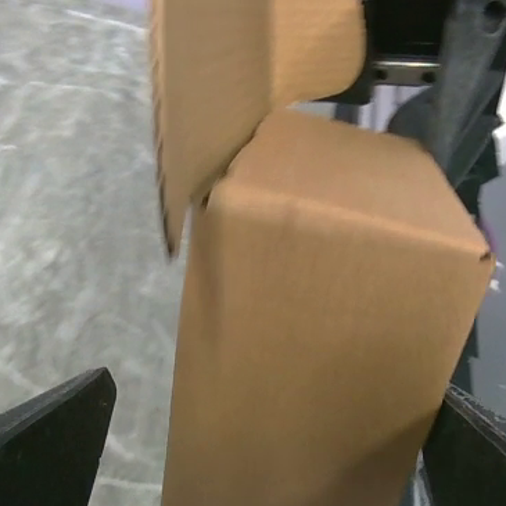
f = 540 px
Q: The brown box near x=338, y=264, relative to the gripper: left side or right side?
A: right
